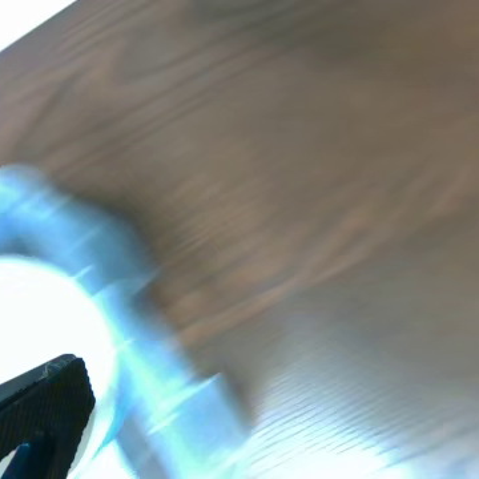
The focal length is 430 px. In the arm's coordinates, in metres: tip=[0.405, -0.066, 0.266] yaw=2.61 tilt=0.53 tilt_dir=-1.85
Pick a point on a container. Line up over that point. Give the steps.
Container: pixel (27, 293)
Spot straight below the gripper: (339, 304)
Offset right in the picture ≈ -0.230 m
Offset up in the picture ≈ 0.010 m
Picture right, in the arm's axes = (cos(yaw), sin(yaw)) = (cos(2.61), sin(2.61)) = (-0.862, 0.507)
Picture up, in the arm's axes = (-sin(yaw), cos(yaw)) = (-0.507, -0.862)
Move = offset right · picture right + offset up · picture up = -0.230 · (-0.862, 0.507) + 0.010 · (-0.507, -0.862) = (0.193, -0.125) m
New position = tip + move = (0.405, -0.066) + (0.193, -0.125) = (0.598, -0.191) m
Length of the move = √(0.193² + (-0.125)²) = 0.230 m
Lined up before moving (within 0.02 m)? 0.230 ≥ 0.02, so no
